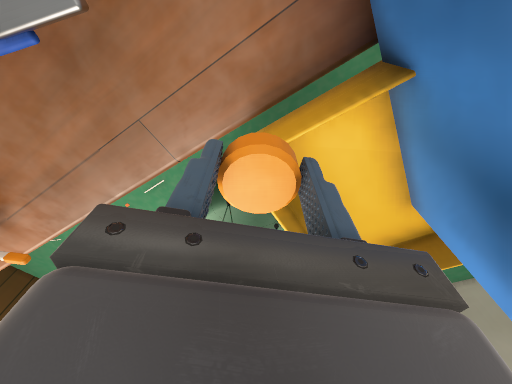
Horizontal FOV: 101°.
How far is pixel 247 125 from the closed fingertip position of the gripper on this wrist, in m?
0.983

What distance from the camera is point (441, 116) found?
170mm

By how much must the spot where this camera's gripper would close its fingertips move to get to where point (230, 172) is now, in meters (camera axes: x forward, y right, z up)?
(-0.020, -0.020, -0.010)

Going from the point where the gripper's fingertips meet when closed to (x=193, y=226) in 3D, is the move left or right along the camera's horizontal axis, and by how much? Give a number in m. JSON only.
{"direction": "left", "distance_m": 0.022}

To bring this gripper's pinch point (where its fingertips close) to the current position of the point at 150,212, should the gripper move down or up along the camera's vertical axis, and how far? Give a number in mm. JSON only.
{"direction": "down", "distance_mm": 28}

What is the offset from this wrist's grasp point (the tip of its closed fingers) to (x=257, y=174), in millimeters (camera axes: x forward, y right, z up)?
(-19, -3, -11)

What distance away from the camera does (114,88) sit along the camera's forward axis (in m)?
0.260

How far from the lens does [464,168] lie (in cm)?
17.1

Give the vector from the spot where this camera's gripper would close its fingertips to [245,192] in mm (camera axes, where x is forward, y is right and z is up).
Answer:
(-10, -11, -22)

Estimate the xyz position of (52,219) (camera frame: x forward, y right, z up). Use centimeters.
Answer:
(40.1, -38.5, -5.2)

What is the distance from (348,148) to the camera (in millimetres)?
289

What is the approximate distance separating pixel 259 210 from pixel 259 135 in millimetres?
52

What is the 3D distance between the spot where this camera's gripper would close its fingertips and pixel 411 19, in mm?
149

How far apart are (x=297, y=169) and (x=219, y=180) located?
5.0 cm

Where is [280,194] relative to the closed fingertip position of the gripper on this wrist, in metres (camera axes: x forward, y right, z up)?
(-0.009, 0.013, -0.024)

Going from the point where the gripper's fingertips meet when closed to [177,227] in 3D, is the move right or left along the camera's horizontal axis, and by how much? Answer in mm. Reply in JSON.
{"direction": "left", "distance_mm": 26}

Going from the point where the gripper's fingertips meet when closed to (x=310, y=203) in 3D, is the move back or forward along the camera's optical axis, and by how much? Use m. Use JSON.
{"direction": "back", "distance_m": 0.032}

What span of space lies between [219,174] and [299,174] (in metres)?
0.051

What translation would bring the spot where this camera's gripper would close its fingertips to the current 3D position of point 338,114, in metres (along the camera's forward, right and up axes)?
(0.047, 0.073, 0.050)

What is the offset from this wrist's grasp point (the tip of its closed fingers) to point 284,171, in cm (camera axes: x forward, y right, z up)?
(-2.0, 1.4, -0.9)
